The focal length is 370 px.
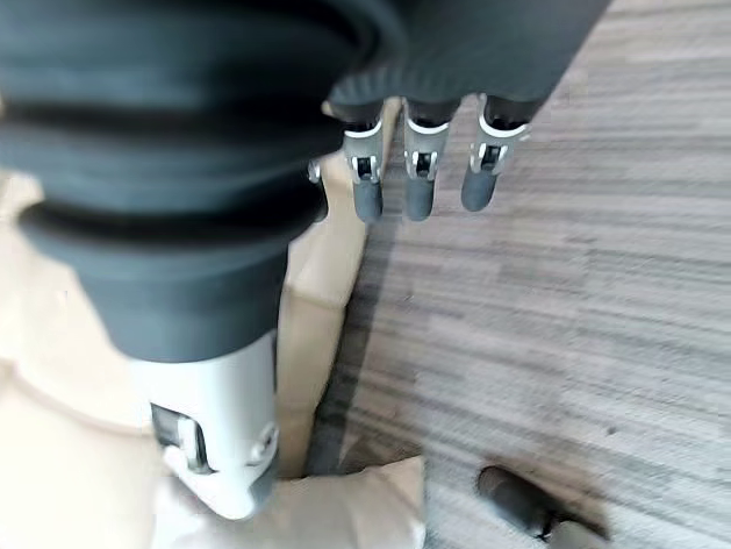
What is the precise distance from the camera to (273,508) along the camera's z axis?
39.4 cm

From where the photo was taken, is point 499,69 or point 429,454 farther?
point 429,454

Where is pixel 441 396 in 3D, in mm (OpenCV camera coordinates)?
(130, 209, 626)

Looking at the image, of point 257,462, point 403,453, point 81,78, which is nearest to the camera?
point 81,78

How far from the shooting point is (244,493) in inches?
4.72

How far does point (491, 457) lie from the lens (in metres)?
0.573

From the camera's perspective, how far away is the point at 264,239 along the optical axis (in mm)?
65

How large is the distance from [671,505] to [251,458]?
61.4cm

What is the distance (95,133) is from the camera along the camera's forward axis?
0.047 meters

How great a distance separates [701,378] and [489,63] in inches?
24.11

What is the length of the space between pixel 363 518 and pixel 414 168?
50.5cm

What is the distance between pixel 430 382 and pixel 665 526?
0.349 metres

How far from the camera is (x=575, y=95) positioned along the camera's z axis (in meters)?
0.648

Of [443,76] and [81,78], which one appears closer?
[81,78]

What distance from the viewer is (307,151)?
0.213ft

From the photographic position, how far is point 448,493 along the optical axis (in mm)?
578

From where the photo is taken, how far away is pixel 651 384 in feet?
1.682

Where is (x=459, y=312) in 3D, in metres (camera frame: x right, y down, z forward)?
(0.165, 0.067, 0.647)

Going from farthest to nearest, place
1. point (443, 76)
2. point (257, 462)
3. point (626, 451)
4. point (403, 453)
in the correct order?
point (403, 453)
point (626, 451)
point (257, 462)
point (443, 76)

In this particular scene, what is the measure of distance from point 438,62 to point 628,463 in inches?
24.60

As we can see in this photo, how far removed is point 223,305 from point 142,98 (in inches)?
1.45

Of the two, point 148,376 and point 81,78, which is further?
point 148,376

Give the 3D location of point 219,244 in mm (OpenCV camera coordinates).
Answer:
(-24, -5, 60)
